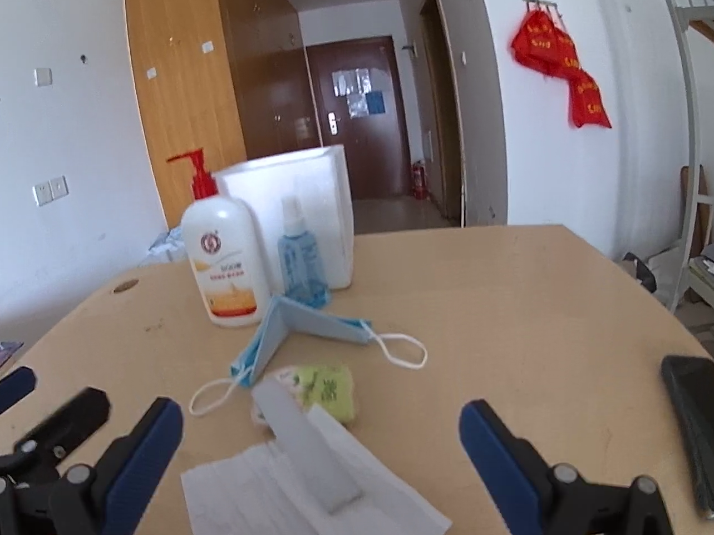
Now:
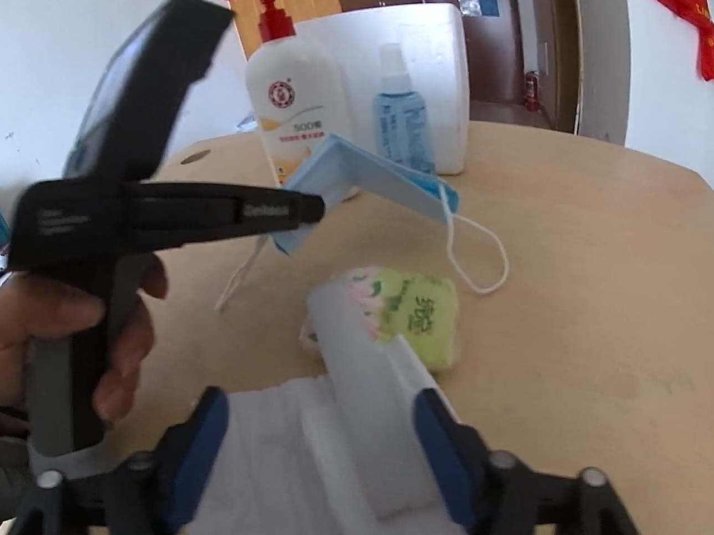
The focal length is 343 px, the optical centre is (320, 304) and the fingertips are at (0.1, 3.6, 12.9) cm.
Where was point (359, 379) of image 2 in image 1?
[296, 435]
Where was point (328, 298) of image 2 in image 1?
[265, 392]
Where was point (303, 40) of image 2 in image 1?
[226, 198]
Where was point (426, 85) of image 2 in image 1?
[316, 225]
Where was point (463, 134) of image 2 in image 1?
[348, 255]
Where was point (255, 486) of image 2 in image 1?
[242, 515]
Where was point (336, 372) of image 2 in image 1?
[281, 435]
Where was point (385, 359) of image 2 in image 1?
[309, 421]
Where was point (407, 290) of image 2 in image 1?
[316, 377]
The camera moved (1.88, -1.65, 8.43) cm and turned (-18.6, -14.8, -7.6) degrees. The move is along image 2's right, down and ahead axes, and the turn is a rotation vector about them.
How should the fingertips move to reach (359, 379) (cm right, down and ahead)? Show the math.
Match in image 1: (296, 435)
Lens distortion: too large to triangulate
Estimated depth ≈ 13.9 cm
Right of the camera = (x − centre x) × depth / focal length = (359 − 320) × 13.9 / 343 = 1.6 cm
Down from the camera = (y − centre y) × depth / focal length = (379 − 304) × 13.9 / 343 = 3.0 cm
Offset = (right, down, depth) − fingertips = (1.6, 3.0, 13.9) − (0.1, 3.6, 12.9) = (1.5, -0.6, 1.0) cm
If I closed now, would that point be between the fingertips? maybe
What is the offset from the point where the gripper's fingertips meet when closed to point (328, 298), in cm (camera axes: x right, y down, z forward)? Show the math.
Match in image 1: (265, 392)
Lens distortion: too large to triangulate
Estimated depth ≈ 17.5 cm
Right of the camera = (x − centre x) × depth / focal length = (328 − 320) × 17.5 / 343 = 0.4 cm
Down from the camera = (y − centre y) × depth / focal length = (298 − 304) × 17.5 / 343 = -0.3 cm
Offset = (right, down, depth) − fingertips = (0.4, -0.3, 17.5) − (0.1, 3.6, 12.9) = (0.3, -3.9, 4.6) cm
If I closed now, would that point be between the fingertips? no
